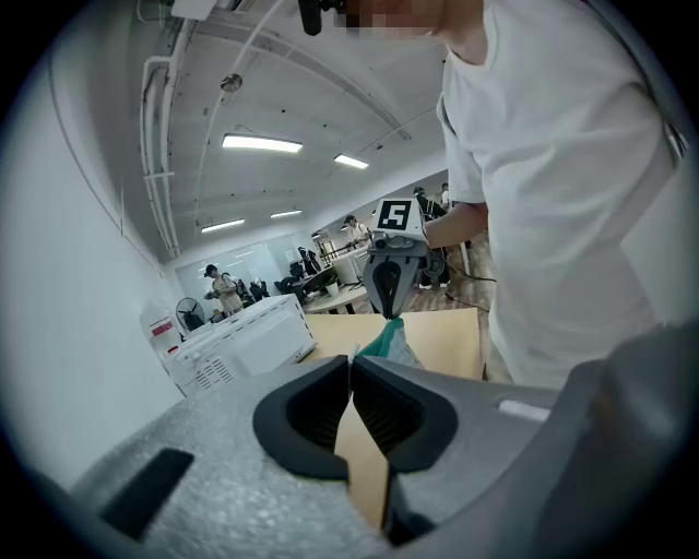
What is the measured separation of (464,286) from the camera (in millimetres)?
2032

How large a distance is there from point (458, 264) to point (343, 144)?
4.04 m

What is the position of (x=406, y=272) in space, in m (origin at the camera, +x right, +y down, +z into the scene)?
(0.088, -0.002, 0.244)

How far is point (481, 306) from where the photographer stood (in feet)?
4.90

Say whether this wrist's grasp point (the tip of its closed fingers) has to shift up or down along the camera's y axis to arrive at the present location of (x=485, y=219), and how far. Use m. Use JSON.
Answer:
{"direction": "up", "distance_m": 0.189}

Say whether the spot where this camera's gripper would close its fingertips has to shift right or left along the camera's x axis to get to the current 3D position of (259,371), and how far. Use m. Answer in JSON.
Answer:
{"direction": "left", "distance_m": 0.295}

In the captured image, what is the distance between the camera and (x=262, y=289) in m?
4.44

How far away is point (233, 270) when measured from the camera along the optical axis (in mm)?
4372

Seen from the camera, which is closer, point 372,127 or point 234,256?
point 372,127

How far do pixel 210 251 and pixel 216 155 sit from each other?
2.84 m

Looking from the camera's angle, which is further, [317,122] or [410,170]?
[410,170]

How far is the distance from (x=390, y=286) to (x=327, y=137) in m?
4.42

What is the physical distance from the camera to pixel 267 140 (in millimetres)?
1712

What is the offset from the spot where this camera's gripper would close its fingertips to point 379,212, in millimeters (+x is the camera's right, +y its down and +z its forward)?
(43, -158, 156)

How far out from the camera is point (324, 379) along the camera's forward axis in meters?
0.07

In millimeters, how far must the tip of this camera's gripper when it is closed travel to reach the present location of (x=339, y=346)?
574

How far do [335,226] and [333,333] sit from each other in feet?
17.46

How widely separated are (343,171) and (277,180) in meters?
2.18

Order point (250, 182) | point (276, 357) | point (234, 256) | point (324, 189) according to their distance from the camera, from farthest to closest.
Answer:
point (324, 189) → point (234, 256) → point (250, 182) → point (276, 357)

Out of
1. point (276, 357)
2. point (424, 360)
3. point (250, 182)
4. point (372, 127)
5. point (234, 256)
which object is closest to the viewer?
point (424, 360)

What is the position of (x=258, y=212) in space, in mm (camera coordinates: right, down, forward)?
(-3140, -2125, 5039)

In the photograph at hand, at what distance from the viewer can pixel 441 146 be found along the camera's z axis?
3514mm

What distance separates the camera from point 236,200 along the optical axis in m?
4.17

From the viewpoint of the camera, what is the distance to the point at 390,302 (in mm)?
237

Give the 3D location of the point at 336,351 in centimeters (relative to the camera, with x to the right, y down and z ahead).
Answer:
(-4.9, 30.3, 60.4)

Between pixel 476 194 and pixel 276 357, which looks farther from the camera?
pixel 276 357

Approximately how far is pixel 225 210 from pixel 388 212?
5.83 meters
